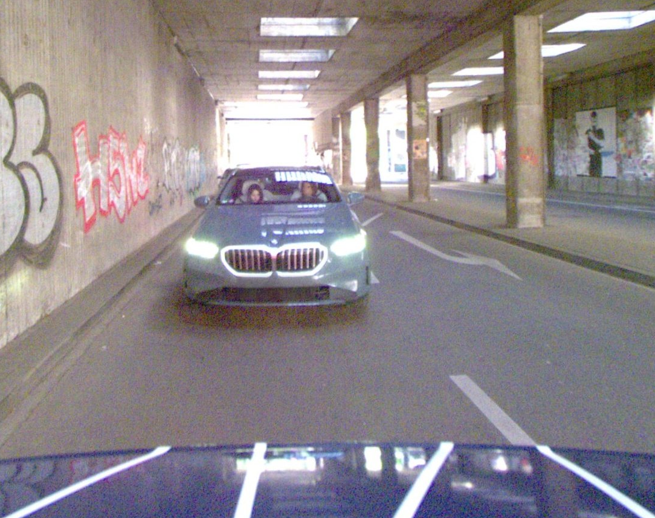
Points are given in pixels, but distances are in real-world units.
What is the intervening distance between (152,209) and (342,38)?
7139 mm

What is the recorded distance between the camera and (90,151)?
6635 millimetres

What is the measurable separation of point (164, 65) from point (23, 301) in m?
8.87

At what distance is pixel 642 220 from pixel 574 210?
9.67ft

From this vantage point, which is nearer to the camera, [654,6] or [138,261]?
[138,261]

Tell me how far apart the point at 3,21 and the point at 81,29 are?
216 cm

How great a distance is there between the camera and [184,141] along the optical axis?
15.6 metres

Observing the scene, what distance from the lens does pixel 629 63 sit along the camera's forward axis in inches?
783

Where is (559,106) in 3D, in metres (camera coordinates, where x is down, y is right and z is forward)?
(-6.86, 10.02, 24.95)

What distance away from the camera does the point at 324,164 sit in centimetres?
3980

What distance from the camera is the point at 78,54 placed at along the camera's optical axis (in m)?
6.08

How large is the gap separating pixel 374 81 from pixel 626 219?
10994 mm

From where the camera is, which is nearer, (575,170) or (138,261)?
(138,261)

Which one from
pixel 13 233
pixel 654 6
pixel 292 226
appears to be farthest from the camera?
pixel 654 6

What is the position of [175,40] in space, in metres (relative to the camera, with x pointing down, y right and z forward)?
(-5.75, -4.10, 13.51)

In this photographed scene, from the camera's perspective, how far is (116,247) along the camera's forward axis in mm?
8016

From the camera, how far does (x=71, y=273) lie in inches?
235

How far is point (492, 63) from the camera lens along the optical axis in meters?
19.1

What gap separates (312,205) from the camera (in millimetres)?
7484

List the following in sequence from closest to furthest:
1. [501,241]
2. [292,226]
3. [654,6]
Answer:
[292,226] → [501,241] → [654,6]

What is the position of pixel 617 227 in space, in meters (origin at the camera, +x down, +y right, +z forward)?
(-0.80, 6.27, 13.12)

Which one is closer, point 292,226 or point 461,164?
point 292,226

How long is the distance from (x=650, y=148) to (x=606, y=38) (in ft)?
18.5
